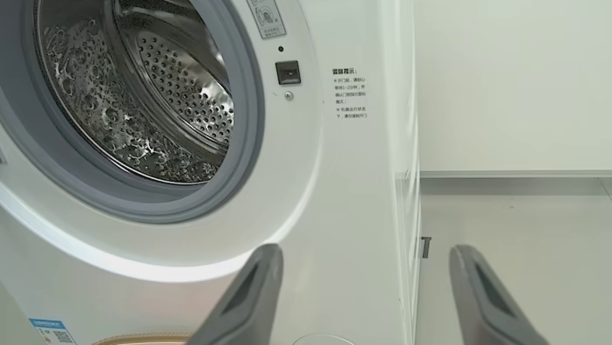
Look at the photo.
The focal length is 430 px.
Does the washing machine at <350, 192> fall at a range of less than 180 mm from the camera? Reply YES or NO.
NO
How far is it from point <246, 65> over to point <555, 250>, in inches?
28.2 in
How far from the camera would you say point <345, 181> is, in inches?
17.2 in
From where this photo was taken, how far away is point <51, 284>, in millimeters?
606 mm
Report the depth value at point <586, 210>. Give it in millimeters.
919 mm
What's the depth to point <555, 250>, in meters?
0.807 m
